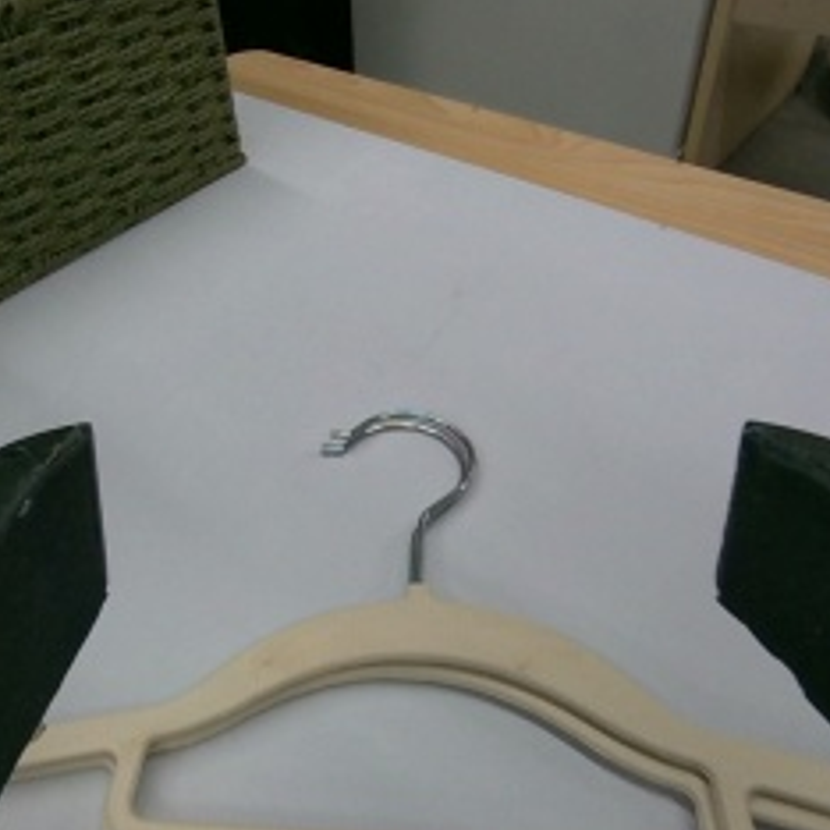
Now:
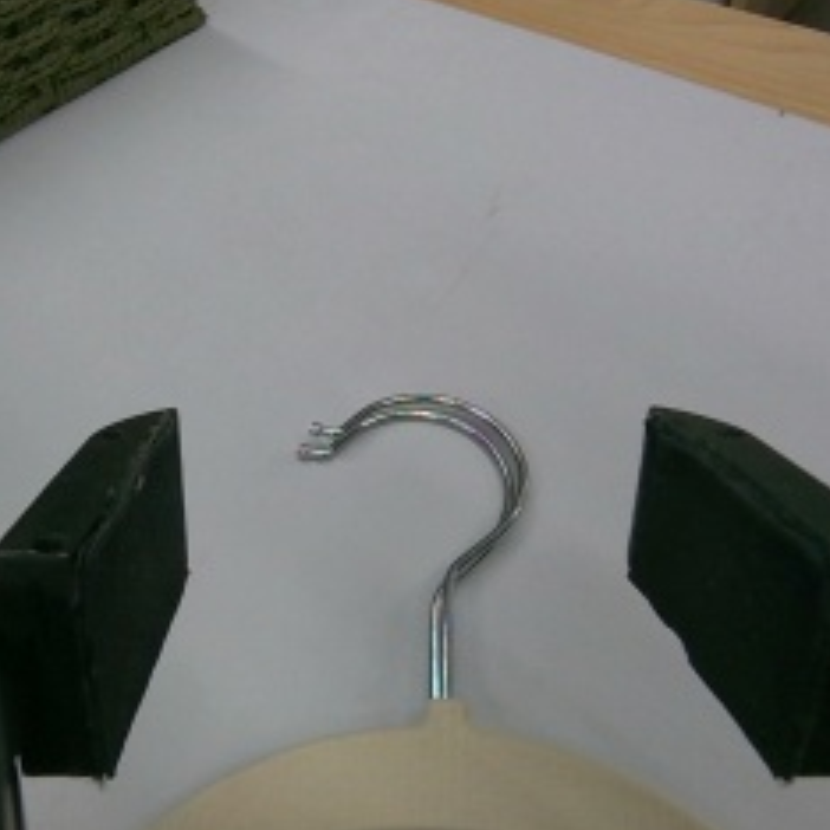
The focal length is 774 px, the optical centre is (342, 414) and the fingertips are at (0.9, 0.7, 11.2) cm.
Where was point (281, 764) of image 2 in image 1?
[303, 628]
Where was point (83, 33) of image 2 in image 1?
[160, 171]
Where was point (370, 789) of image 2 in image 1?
[367, 633]
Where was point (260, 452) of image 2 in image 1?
[292, 451]
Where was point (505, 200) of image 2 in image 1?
[465, 288]
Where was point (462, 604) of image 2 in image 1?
[433, 539]
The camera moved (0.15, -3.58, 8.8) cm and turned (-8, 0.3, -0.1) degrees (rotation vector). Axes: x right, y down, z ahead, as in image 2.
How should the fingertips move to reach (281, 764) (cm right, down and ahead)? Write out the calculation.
Match in image 1: (303, 628)
Lens distortion: small
With the camera's turn undone = (303, 628) rotated by (8, -0.3, 0.1) degrees = (300, 515)
Shift in y = 515 − 764 = -249 px
Pixels from centre = 515 − 414 = 101 px
Depth = (focal length × move down − pixels from centre × move ahead) ÷ shift = (774 × (-3.58) − 101 × 8.8) ÷ (-249) = (-2770.92 − 888.8) ÷ (-249) = -3659.72 ÷ (-249) = 14.7 cm
Right of the camera = (x − centre x) × depth ÷ focal length = (281 − 342) × 14.7 ÷ 774 = -1.2 cm
Down from the camera = (y − centre y) × depth ÷ focal length = (764 − 414) × 14.7 ÷ 774 = 6.6 cm
Offset = (right, down, depth) − fingertips = (-1.2, 6.6, 14.7) − (0.9, 0.7, 11.2) = (-2.1, 5.9, 3.5) cm
Between the fingers? no
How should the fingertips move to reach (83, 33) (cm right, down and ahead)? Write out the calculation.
Match in image 1: (160, 171)
Lens distortion: small
With the camera's turn undone = (160, 171) rotated by (8, -0.3, 0.1) degrees = (146, 45)
Shift in x = 146 − 83 = 63 px
Pixels from centre = 146 − 342 = -196 px
Depth = (focal length × move right − pixels from centre × move ahead) ÷ shift = (774 × 0.15 − (-196) × 8.8) ÷ 63 = (116.1 − (-1724.8)) ÷ 63 = 1840.9 ÷ 63 = 29.2 cm
Right of the camera ≈ -9.9 cm
Down from the camera ≈ -14.5 cm
Offset = (right, down, depth) − fingertips = (-9.9, -14.5, 29.2) − (0.9, 0.7, 11.2) = (-10.8, -15.2, 18.0) cm
Between the fingers? no
